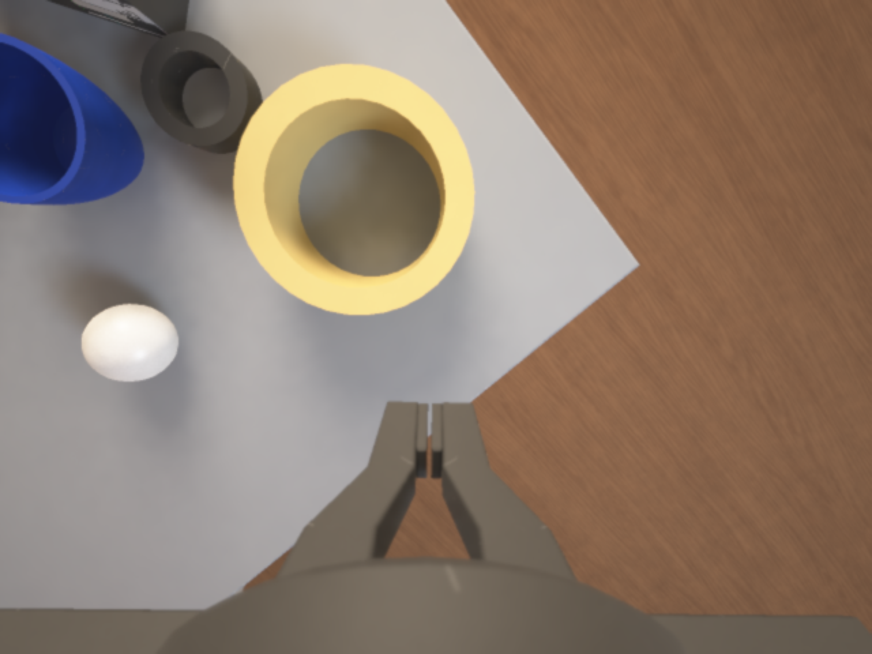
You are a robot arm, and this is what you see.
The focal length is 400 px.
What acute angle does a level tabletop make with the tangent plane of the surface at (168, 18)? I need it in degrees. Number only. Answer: 90
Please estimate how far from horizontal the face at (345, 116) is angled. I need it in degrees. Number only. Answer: 90
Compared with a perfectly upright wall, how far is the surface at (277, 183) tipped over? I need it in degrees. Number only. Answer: 0
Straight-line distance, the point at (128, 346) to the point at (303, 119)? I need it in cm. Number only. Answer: 13.4
